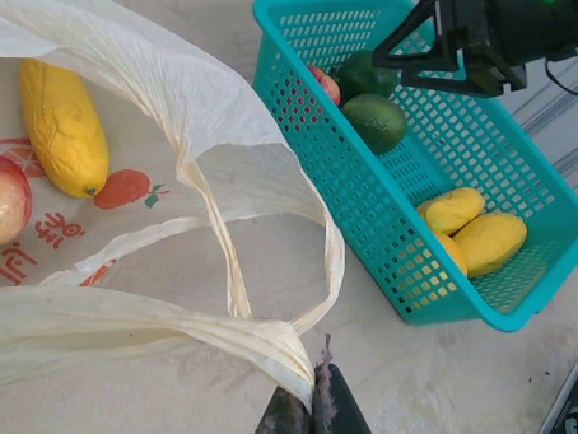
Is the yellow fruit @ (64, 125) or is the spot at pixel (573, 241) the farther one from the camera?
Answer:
The spot at pixel (573, 241).
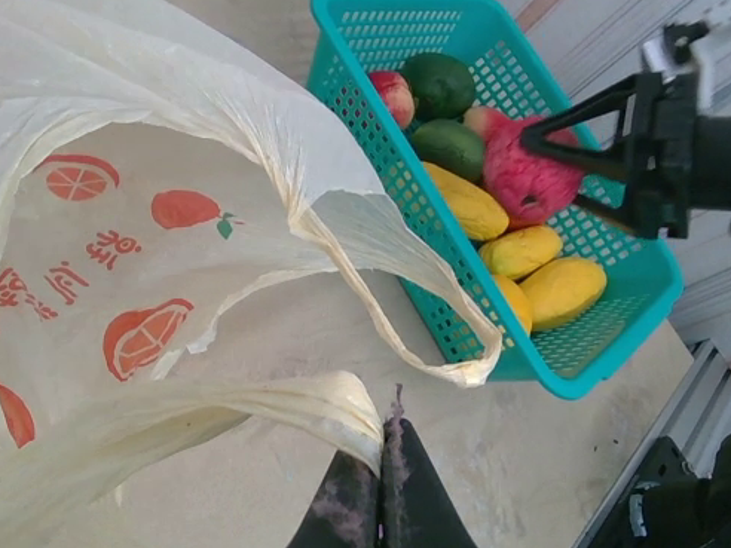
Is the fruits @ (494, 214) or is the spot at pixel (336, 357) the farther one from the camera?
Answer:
The fruits @ (494, 214).
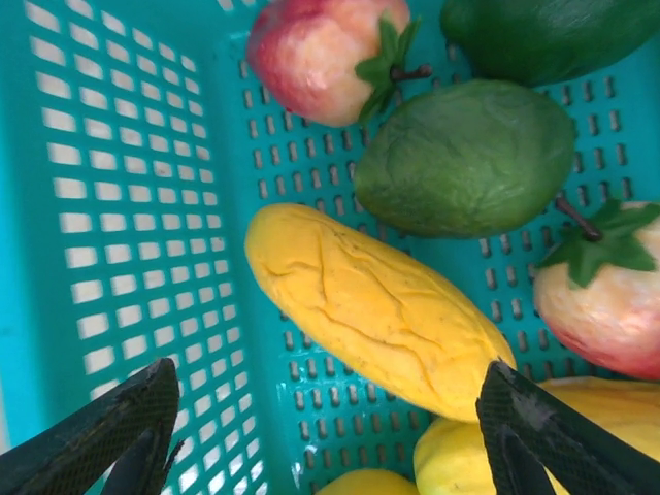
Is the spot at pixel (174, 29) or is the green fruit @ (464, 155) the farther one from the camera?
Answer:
The spot at pixel (174, 29).
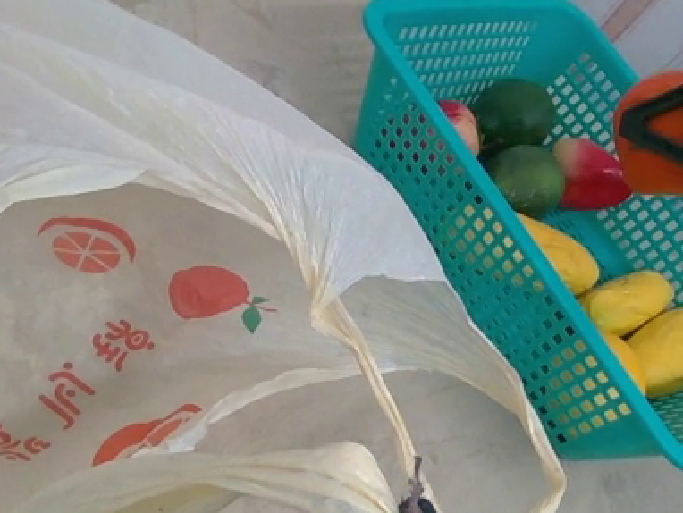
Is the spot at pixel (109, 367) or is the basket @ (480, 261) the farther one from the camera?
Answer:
The basket @ (480, 261).
